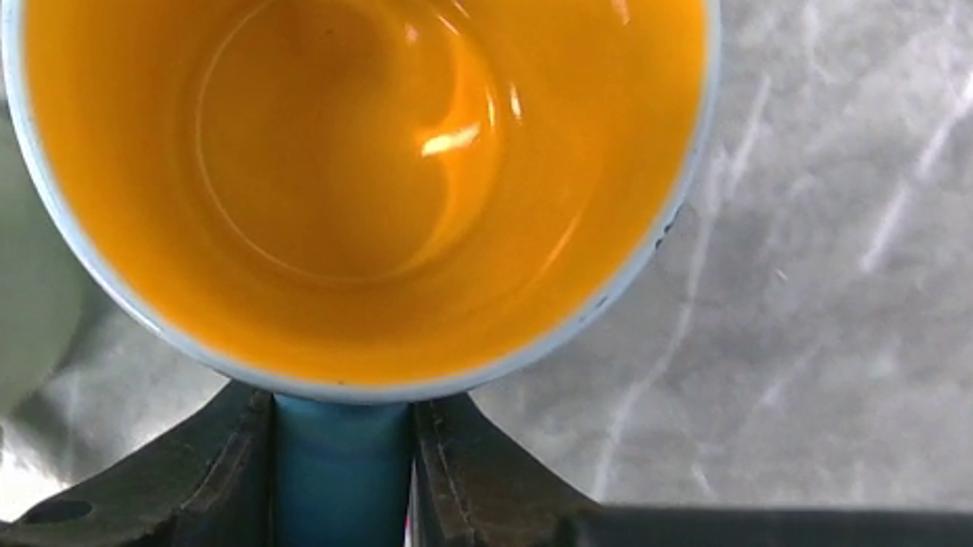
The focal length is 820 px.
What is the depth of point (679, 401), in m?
0.218
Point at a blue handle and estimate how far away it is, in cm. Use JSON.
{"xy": [343, 456], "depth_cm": 11.8}
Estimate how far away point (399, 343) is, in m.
0.113
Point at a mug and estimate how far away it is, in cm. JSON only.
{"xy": [360, 46], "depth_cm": 15.6}
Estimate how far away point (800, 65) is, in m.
0.212
